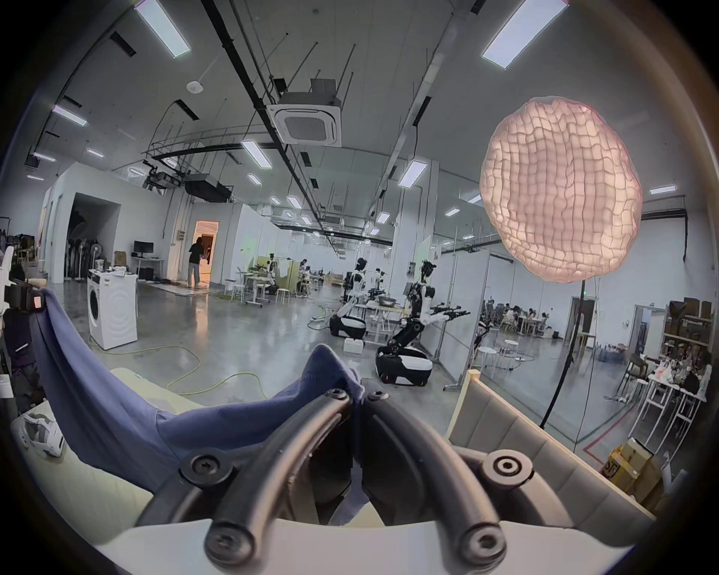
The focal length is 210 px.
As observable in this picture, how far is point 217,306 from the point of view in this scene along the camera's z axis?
417.5cm

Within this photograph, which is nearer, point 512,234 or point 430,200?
point 512,234

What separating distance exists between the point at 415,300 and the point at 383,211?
5.079m

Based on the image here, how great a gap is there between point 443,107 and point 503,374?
5.285 m

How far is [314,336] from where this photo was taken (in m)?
3.754

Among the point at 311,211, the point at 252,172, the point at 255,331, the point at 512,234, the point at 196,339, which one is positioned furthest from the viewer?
the point at 311,211

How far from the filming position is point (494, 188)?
2.794ft

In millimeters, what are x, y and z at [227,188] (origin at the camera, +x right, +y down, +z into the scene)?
(-4385, -3299, 5666)

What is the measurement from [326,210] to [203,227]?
4.503 m

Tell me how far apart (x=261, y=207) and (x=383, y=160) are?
4.504m

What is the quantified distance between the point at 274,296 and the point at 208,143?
5170mm

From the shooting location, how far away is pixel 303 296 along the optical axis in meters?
6.699

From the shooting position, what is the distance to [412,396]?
2127 mm

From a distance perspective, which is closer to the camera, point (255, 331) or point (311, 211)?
point (255, 331)

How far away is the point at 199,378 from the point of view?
1584 mm

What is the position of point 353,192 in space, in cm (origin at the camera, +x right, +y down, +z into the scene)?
(-23.5, -348.9, 724.6)

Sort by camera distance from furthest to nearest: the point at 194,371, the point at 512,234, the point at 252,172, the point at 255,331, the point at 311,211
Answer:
the point at 311,211 → the point at 252,172 → the point at 255,331 → the point at 194,371 → the point at 512,234

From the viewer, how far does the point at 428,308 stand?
7.589 feet

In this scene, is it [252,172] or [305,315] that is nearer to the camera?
[305,315]

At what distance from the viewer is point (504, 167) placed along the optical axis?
0.750 m

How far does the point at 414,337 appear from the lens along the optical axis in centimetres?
249.6

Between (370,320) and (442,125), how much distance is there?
4.704 meters

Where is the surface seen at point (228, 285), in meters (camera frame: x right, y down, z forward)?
(-4.001, -0.077, 5.701)
